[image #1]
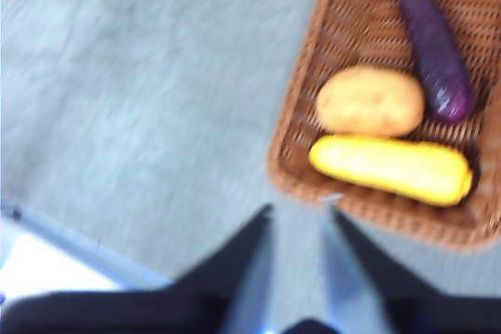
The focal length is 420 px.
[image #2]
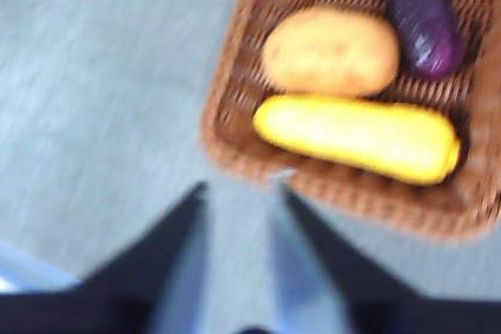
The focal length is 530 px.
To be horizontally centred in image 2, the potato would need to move left.
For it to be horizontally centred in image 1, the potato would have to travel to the left.
